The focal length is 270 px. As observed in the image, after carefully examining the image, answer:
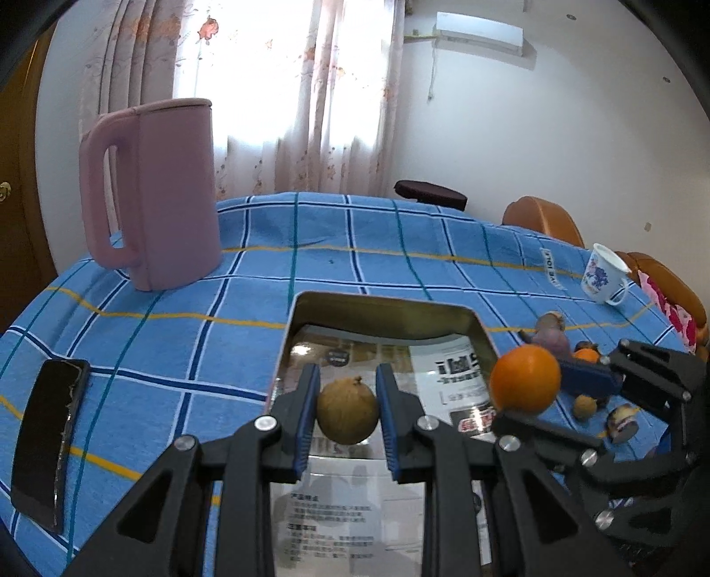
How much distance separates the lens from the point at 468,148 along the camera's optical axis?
200.6cm

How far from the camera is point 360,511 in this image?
0.118 meters

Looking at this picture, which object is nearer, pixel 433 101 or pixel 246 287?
pixel 246 287

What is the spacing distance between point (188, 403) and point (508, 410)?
0.192m

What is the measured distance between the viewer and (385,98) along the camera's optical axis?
178.8cm

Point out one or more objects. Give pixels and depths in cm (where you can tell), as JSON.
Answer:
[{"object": "brown round fruit", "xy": [347, 411], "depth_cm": 9.6}, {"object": "flowered cup", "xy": [604, 275]}, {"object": "metal tray", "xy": [386, 306], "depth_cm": 21.6}, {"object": "blue checked tablecloth", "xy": [355, 249], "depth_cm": 37.2}, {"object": "pink jug", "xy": [155, 191], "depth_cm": 21.2}, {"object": "black phone", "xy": [49, 440]}]

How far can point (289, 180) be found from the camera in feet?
4.189

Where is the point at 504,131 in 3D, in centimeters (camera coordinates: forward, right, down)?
(176.4, 141.5, -154.4)

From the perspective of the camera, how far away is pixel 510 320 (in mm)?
285

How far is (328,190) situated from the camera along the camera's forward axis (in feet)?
5.389

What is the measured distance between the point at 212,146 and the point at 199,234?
109 millimetres

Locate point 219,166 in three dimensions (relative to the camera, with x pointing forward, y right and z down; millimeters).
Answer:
(900, -509, -548)

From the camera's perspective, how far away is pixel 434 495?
51 millimetres

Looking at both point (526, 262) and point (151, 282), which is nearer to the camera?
point (151, 282)

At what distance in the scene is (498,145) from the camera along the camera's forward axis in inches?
73.17

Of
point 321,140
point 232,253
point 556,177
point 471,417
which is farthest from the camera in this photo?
point 556,177

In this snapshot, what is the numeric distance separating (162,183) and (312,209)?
223 millimetres

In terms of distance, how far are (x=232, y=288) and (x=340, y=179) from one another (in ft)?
5.409
